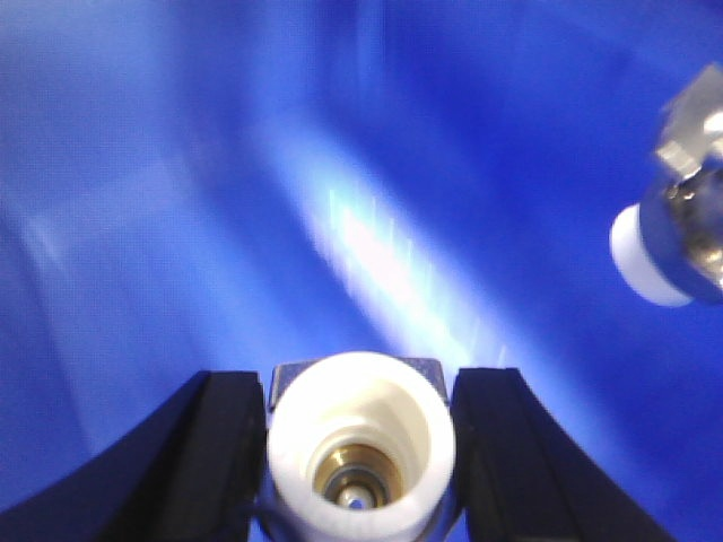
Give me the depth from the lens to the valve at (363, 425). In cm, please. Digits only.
10.6

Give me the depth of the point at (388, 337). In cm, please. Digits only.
32.4

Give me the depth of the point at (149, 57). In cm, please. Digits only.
32.1

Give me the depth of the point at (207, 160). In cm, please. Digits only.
39.0

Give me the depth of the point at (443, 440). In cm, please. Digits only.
9.5

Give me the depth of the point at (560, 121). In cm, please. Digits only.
30.5

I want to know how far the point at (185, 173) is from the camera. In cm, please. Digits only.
38.5

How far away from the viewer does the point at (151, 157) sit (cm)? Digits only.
37.0

